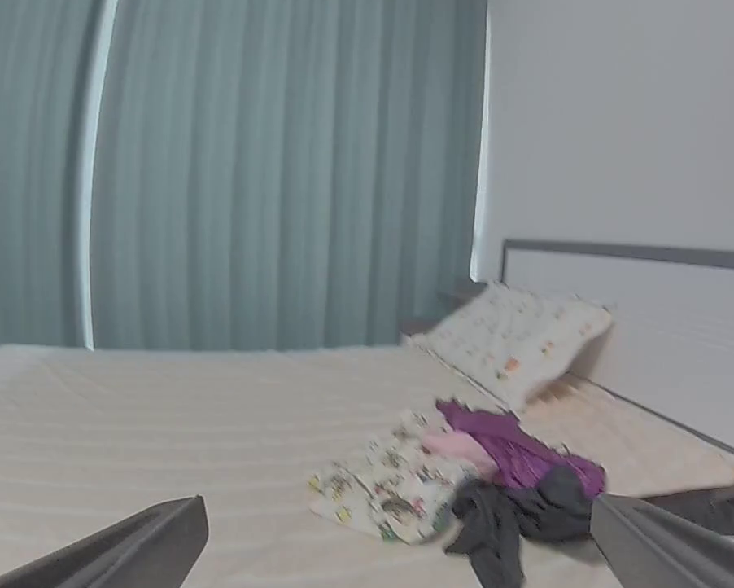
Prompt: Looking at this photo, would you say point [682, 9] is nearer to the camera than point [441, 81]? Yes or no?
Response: yes

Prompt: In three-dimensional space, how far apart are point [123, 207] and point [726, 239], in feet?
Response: 6.8 ft

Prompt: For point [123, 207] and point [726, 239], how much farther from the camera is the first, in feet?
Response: 3.0 ft

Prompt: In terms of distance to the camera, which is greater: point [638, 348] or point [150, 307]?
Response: point [150, 307]

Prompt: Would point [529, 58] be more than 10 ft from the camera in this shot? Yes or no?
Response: no

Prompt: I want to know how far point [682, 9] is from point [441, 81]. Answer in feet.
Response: 4.0 ft

